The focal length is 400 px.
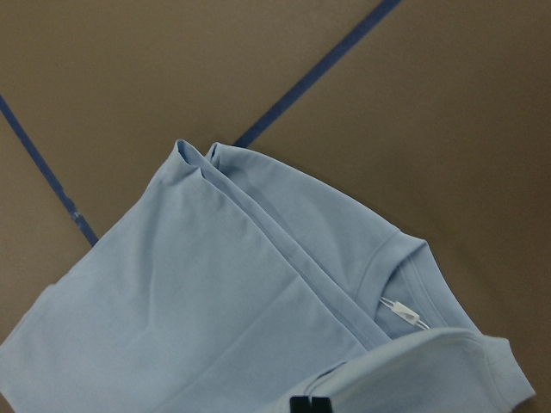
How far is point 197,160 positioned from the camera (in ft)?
1.087

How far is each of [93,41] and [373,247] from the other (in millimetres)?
308

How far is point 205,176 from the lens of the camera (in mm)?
329

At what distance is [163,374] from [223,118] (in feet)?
0.730

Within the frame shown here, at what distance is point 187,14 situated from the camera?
0.335 metres

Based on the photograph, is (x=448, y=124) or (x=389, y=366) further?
(x=448, y=124)

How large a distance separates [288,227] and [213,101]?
0.120m

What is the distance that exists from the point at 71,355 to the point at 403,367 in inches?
11.88

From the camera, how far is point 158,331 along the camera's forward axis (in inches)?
13.41

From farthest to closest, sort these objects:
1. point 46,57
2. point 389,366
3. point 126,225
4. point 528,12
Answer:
point 46,57 > point 126,225 > point 528,12 > point 389,366

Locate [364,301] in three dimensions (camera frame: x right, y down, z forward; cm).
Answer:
(6.4, 7.1, 29.1)

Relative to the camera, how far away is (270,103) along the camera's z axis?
0.312m

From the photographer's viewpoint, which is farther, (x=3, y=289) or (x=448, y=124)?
(x=3, y=289)

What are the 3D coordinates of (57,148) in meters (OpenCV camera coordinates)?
(-0.207, -0.054, 0.375)

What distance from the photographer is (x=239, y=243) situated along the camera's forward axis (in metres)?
0.320

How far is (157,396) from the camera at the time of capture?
0.340 meters

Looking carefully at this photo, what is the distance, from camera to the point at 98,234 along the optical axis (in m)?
0.360

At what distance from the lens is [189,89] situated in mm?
332

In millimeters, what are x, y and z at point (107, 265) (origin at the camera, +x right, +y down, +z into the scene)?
(-152, 54, 357)

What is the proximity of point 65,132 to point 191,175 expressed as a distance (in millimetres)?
140

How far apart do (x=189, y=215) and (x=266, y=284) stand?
86mm

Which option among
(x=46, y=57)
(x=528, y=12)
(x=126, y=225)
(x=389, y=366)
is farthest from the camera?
(x=46, y=57)

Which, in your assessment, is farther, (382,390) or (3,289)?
(3,289)
